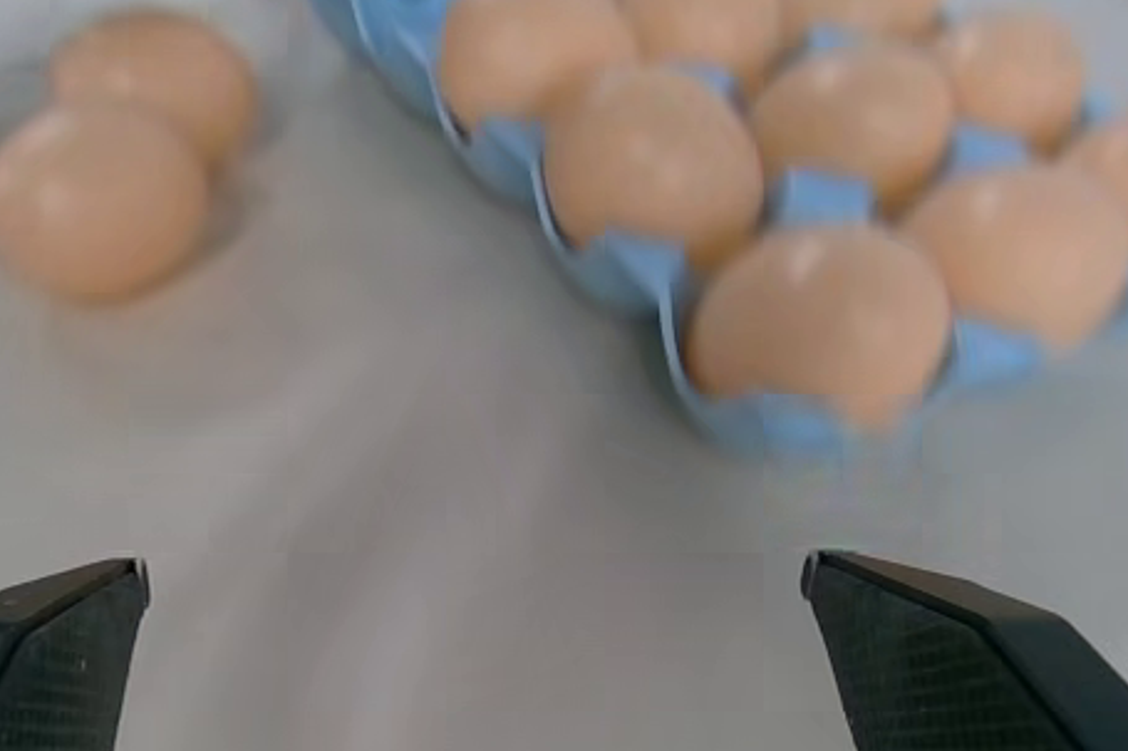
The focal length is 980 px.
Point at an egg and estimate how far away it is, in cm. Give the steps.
Pixel: (90, 202)
Endpoints: (19, 276), (172, 123)
Span in the image = sqrt((172 - 19)^2 + (276 - 123)^2) = 216 px
Real span ≈ 4.6 cm
Distance = focal length * real span / span in the image = 980 * 4.6 / 216 = 20.9 cm
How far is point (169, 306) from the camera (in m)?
0.23
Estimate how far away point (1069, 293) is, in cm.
18.8
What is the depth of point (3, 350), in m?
0.21
